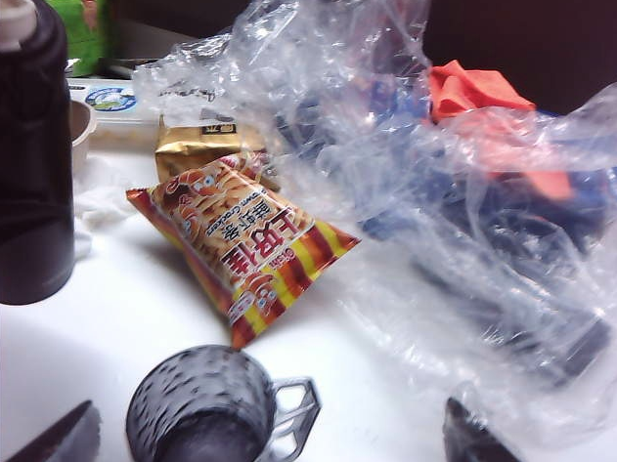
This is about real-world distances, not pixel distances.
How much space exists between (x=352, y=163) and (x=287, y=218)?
7.4 centimetres

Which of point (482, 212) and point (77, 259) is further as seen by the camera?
point (77, 259)

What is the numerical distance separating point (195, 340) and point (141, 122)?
0.303m

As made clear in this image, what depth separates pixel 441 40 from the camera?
1.916ft

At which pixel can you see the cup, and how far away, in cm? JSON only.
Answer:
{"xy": [196, 412], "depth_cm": 29.9}

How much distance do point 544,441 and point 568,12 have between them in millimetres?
478

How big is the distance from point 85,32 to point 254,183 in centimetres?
44.6

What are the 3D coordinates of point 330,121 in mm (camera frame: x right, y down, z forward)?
(19, -97, 393)

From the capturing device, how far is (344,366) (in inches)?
14.50

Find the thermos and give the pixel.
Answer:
(31,161)

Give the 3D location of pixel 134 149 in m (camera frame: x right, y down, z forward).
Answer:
(-0.216, -0.101, 0.557)

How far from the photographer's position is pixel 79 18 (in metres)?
0.636

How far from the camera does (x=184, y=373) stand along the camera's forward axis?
0.269 meters

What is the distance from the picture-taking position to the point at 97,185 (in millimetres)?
486

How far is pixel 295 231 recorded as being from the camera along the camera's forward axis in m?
0.392

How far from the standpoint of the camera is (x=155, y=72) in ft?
1.651

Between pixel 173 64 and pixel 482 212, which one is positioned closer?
pixel 482 212

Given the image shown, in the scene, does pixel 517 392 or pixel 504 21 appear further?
pixel 504 21

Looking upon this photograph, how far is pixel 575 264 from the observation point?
314mm
